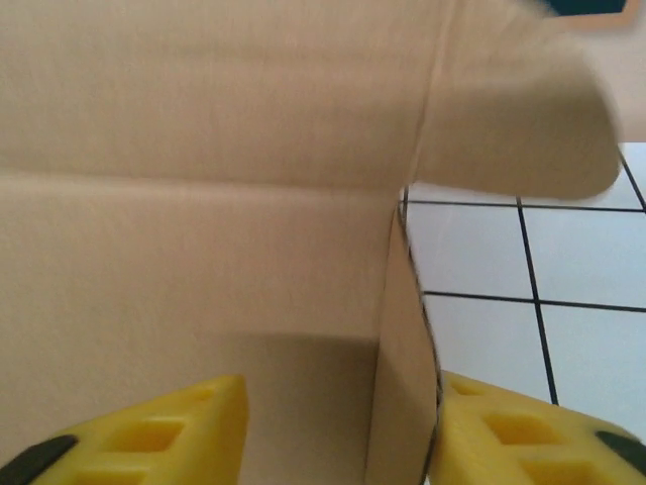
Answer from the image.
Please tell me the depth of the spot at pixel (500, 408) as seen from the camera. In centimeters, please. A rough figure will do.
7 centimeters
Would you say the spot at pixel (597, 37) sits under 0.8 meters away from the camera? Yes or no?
yes
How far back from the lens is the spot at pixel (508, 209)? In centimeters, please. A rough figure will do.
35 centimeters
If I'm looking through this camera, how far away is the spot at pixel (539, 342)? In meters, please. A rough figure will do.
0.27 meters
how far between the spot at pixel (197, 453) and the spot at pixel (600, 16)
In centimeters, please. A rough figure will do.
43 centimeters
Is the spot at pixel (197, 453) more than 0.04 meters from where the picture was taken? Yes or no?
yes
